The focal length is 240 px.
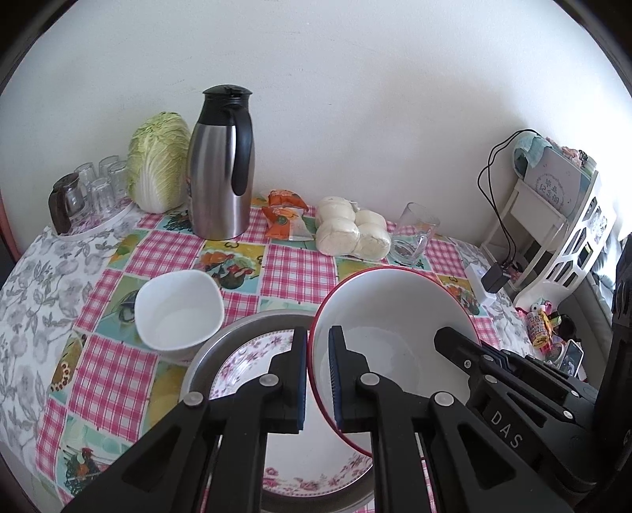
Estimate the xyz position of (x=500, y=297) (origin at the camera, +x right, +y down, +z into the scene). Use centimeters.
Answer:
(49.8, 7.1, 50.7)

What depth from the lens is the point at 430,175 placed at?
561 millimetres

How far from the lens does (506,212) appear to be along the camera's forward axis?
58.7cm

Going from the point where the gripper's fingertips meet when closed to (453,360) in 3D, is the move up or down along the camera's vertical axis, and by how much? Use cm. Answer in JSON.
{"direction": "down", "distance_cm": 2.2}

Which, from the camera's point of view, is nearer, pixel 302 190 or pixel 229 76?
pixel 229 76

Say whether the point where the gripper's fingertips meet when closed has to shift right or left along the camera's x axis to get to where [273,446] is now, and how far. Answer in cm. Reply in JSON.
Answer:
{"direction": "left", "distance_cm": 4.1}

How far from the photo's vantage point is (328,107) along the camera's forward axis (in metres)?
0.444

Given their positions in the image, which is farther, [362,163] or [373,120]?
[362,163]

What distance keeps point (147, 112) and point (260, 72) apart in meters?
0.295

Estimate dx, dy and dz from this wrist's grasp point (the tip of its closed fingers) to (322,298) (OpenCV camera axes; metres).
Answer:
(0.012, 0.008, 0.253)

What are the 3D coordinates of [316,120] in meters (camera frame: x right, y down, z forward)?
(0.003, -0.336, 0.465)

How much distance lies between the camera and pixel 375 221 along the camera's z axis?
1.491 feet

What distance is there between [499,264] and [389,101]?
443 mm

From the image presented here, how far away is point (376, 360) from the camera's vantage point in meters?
0.156

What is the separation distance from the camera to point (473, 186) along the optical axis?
1.884 ft

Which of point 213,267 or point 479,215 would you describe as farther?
point 479,215

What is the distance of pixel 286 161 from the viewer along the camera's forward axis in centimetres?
53.2

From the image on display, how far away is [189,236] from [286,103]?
13.72 inches

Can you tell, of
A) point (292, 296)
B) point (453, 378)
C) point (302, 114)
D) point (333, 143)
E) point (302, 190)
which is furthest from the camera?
point (302, 190)

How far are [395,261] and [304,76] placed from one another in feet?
1.479

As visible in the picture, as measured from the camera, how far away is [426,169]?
54.9cm

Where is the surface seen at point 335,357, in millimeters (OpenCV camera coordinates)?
(8, 34, 92)

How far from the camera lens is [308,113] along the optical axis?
452mm

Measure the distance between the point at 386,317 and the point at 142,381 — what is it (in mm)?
285

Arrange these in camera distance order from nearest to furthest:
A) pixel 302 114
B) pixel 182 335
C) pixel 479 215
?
pixel 182 335 → pixel 302 114 → pixel 479 215

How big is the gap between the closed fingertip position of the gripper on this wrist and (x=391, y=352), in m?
0.065

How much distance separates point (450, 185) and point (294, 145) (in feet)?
1.446
